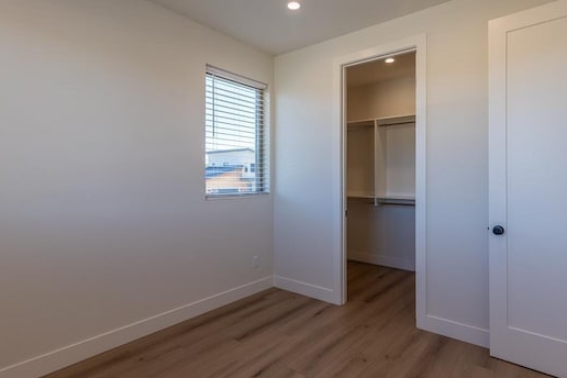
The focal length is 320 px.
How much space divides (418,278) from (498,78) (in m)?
1.71

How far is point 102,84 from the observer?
2.49 m

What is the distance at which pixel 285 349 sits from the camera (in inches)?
98.7

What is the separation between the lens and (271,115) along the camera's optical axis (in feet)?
12.6

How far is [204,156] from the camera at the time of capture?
3203mm

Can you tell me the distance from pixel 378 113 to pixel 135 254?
3754mm

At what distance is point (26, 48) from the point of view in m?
2.15

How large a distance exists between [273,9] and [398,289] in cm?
324

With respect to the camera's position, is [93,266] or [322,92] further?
[322,92]

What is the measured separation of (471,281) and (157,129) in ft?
9.42

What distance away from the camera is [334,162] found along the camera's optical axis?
331 cm

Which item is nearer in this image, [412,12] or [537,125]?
[537,125]

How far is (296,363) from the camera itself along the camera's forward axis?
233cm

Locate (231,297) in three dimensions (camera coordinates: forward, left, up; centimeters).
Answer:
(346, 53, -112)

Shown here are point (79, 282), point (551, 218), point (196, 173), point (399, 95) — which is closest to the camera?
point (551, 218)

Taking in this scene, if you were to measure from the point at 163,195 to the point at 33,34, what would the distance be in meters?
1.40

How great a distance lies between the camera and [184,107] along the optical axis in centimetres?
302

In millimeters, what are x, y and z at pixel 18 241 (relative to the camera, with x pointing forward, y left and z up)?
(2166, 1652, -320)

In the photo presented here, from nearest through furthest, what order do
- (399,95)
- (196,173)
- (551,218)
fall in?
(551,218)
(196,173)
(399,95)

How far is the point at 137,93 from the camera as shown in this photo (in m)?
2.70

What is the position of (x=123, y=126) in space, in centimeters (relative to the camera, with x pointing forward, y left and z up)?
(262, 125, 49)

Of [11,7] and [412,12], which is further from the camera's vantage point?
[412,12]

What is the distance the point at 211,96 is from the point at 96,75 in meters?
1.06
